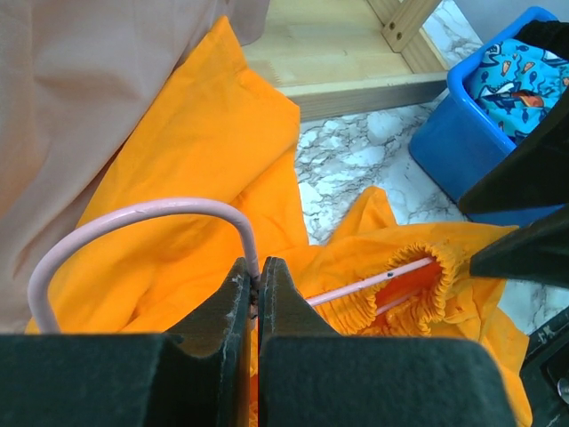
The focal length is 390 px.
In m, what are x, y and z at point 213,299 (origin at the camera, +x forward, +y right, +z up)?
(0.099, -0.018, -0.022)

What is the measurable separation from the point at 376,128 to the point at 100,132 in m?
0.381

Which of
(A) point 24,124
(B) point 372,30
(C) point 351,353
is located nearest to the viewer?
(C) point 351,353

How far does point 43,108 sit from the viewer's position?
239mm

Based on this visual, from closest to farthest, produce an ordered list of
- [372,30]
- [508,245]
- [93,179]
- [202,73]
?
[508,245], [93,179], [202,73], [372,30]

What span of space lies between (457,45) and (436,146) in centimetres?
36.0

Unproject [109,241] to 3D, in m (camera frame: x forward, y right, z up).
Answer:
(0.282, -0.130, -0.021)

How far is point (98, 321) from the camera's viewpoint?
0.281 m

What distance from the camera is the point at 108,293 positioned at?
287mm

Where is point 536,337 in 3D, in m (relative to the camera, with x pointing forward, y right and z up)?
(0.499, 0.329, -0.162)

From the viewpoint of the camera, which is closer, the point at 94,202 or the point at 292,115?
the point at 94,202

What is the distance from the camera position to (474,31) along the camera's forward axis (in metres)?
0.792

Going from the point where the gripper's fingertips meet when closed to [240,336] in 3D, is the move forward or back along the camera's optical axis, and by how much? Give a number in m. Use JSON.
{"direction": "back", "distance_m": 0.074}

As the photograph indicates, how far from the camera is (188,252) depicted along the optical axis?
339 millimetres

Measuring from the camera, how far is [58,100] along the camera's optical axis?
242mm

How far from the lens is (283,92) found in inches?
16.68

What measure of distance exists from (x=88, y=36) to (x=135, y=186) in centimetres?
10.4

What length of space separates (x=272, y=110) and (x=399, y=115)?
0.872ft

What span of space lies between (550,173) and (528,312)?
1.183 feet

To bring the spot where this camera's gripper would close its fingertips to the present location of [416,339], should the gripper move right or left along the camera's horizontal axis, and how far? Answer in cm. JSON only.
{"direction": "right", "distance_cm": 2.0}

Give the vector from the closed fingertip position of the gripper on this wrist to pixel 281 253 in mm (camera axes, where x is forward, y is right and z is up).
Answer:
(206, 6, -17)

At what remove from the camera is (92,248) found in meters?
0.279

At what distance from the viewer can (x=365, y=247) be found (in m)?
0.280

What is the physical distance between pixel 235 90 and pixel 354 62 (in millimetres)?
281

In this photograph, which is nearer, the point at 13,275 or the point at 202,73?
the point at 13,275

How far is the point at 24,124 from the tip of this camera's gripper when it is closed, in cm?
12.9

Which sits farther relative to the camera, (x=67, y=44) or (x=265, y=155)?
(x=265, y=155)
